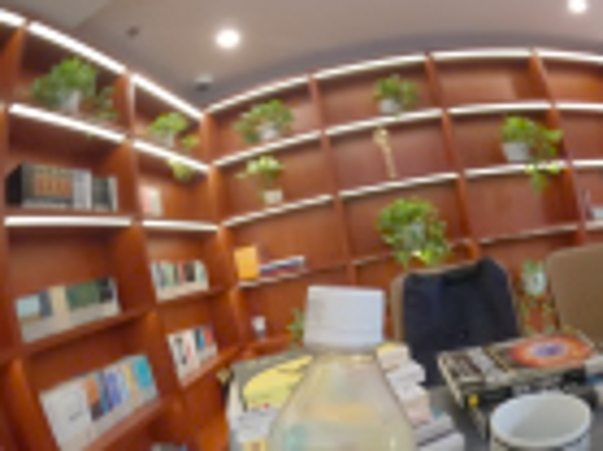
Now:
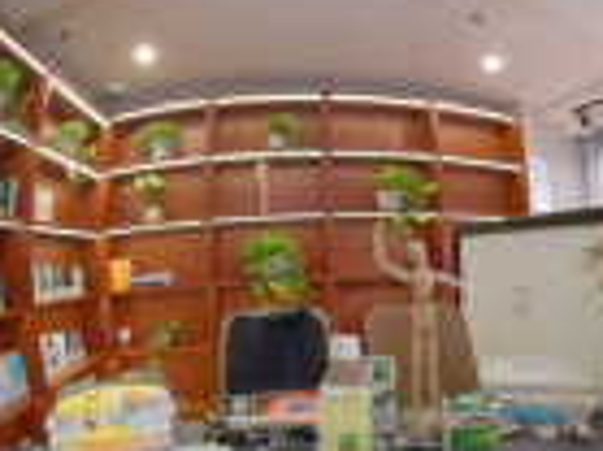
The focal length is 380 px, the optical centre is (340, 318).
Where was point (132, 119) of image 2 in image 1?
[229, 106]
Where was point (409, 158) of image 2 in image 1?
[525, 108]
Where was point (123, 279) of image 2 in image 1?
[250, 267]
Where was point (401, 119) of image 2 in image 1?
[506, 71]
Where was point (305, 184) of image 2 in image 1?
[428, 146]
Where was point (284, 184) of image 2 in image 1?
[406, 148]
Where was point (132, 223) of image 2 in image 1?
[251, 209]
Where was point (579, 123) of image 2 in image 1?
out of view
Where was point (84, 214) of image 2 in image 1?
[197, 207]
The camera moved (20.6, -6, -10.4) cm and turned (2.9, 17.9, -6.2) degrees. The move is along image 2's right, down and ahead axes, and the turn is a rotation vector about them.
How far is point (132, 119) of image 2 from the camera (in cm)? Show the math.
In image 1: (229, 106)
Lens distortion: too large to triangulate
Estimated depth ≈ 219.0 cm
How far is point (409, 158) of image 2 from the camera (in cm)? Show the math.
In image 1: (525, 108)
Lens distortion: too large to triangulate
Estimated depth ≈ 255.9 cm
